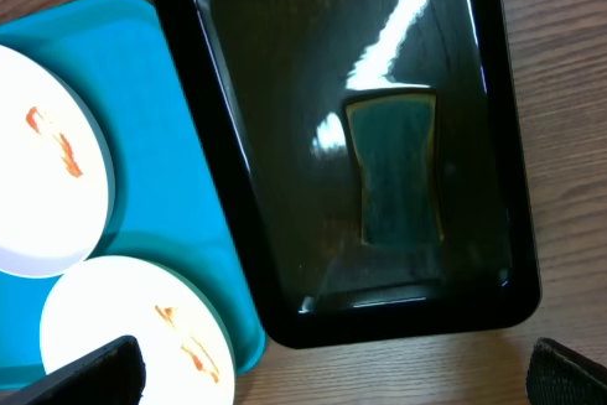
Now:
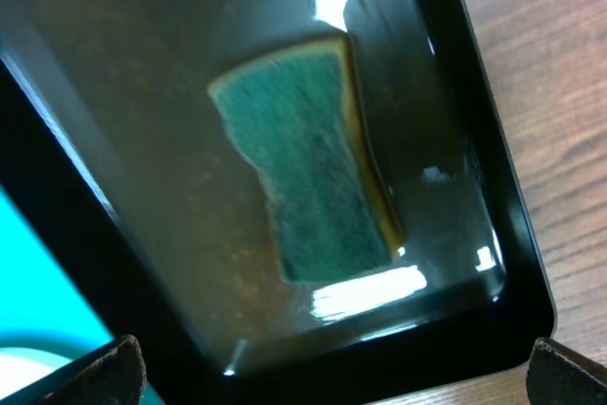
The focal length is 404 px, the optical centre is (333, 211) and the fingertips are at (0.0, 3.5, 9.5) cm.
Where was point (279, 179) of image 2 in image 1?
[376, 175]
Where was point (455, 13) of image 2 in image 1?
[506, 93]
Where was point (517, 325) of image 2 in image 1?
[514, 304]
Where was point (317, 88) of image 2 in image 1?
[417, 123]
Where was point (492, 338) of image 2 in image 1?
[495, 311]
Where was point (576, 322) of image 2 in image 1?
[557, 318]
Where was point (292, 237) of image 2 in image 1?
[377, 214]
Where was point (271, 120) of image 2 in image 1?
[383, 137]
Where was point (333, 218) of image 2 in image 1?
[407, 206]
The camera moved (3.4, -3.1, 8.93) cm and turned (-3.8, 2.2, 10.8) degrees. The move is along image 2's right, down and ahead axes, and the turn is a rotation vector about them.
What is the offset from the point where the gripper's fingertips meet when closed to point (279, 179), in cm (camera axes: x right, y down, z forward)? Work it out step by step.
Same point in image 1: (376, 175)
Lens distortion: small
With the camera's turn undone = (376, 175) rotated by (3.8, -2.2, -10.8) degrees = (351, 142)
Shift in x = 351 − 279 = 72 px
Pixels from centre = 351 − 333 = 18 px
Depth = (focal length × move right − pixels from centre × move ahead) ÷ shift = (404 × 3.4 − 18 × 8.93) ÷ 72 = (1373.6 − 160.74) ÷ 72 = 1212.86 ÷ 72 = 16.8 cm
Right of the camera = (x − centre x) × depth ÷ focal length = (279 − 333) × 16.8 ÷ 404 = -2.2 cm
Down from the camera = (y − centre y) × depth ÷ focal length = (179 − 211) × 16.8 ÷ 404 = -1.3 cm
From the fingertips = (right, down, depth) − fingertips = (-2.2, -1.3, 16.8) − (0.0, 3.5, 9.5) = (-2.2, -4.8, 7.3) cm
Between the fingers? no
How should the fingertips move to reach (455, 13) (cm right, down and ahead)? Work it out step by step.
Same point in image 1: (506, 93)
Lens distortion: small
With the camera's turn undone = (506, 93) rotated by (3.8, -2.2, -10.8) degrees = (464, 36)
Shift in y = 36 − 13 = 23 px
Pixels from centre = 36 − 211 = -175 px
Depth = (focal length × move down − pixels from centre × move ahead) ÷ shift = (404 × (-3.1) − (-175) × 8.93) ÷ 23 = (-1252.4 − (-1562.75)) ÷ 23 = 310.35 ÷ 23 = 13.5 cm
Right of the camera = (x − centre x) × depth ÷ focal length = (455 − 333) × 13.5 ÷ 404 = 4.1 cm
Down from the camera = (y − centre y) × depth ÷ focal length = (13 − 211) × 13.5 ÷ 404 = -6.6 cm
From the fingertips = (right, down, depth) − fingertips = (4.1, -6.6, 13.5) − (0.0, 3.5, 9.5) = (4.1, -10.1, 4.0) cm
Between the fingers? no
